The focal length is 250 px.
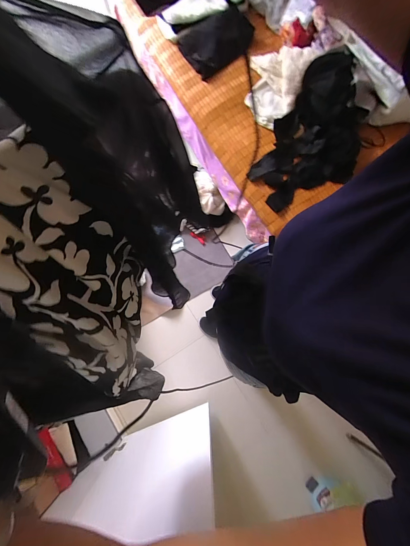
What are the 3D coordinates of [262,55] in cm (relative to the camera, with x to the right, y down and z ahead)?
(25.9, -97.2, 110.9)

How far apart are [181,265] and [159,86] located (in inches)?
36.70

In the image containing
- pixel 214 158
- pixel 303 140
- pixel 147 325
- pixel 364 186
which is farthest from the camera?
pixel 147 325

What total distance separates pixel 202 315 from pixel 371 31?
131.3cm

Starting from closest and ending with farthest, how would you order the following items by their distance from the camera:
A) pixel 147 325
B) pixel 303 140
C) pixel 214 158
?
pixel 303 140, pixel 214 158, pixel 147 325

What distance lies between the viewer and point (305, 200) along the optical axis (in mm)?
1031

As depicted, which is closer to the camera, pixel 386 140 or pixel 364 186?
pixel 364 186

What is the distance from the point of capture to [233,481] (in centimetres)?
127.3

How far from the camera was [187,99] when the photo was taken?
1.158 meters

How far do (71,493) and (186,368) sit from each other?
656 millimetres

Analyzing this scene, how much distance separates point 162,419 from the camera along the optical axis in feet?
4.153

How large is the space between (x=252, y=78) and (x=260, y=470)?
1.928 m

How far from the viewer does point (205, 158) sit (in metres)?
1.313

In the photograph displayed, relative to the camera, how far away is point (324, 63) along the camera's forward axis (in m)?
0.979

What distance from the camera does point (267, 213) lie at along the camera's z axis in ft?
3.481

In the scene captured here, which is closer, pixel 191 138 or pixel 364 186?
pixel 364 186

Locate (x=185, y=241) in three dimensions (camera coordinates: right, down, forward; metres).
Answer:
(-0.115, -0.189, 1.487)

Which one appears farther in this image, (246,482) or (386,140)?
(246,482)

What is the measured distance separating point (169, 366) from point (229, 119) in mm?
1233

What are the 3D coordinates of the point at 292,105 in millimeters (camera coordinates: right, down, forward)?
(374, -714, 1056)

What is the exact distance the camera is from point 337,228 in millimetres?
230

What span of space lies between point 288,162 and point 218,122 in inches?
14.56

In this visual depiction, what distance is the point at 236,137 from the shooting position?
3.631ft
